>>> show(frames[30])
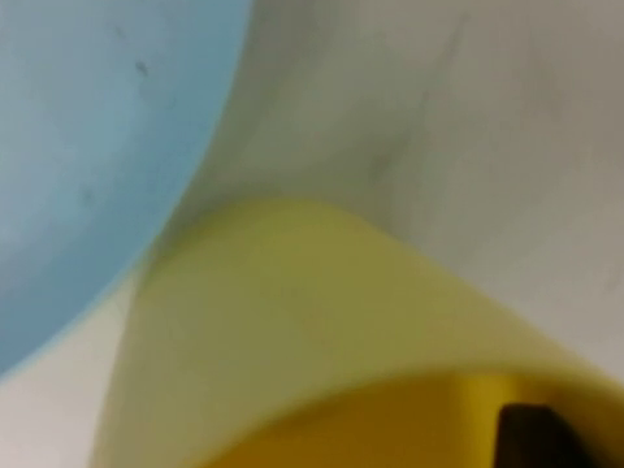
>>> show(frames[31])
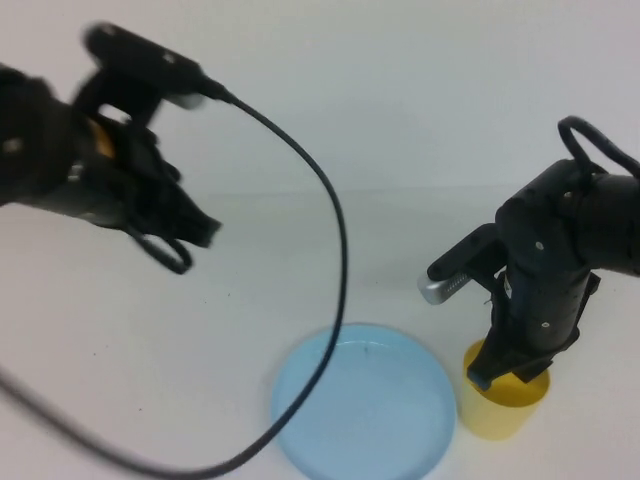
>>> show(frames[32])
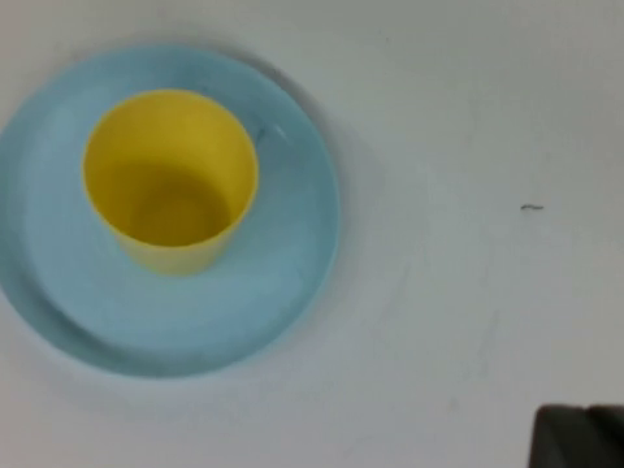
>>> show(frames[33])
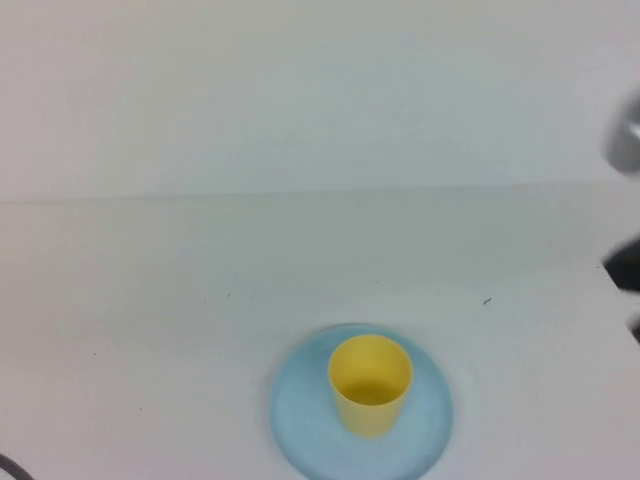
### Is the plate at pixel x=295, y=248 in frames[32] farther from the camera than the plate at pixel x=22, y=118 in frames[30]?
Yes.

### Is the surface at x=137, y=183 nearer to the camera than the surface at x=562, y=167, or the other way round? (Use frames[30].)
The surface at x=137, y=183.

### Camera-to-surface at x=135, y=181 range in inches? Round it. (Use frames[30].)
6 in.

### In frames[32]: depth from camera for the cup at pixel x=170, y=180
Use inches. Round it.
17 in.

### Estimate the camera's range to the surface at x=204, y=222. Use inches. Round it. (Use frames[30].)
7 in.

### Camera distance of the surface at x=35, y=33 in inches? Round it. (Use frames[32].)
18 in.

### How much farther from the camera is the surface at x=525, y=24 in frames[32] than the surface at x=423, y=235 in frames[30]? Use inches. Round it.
13 in.

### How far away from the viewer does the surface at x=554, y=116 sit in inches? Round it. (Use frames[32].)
19 in.

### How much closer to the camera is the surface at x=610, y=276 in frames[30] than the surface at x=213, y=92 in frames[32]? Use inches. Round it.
10 in.

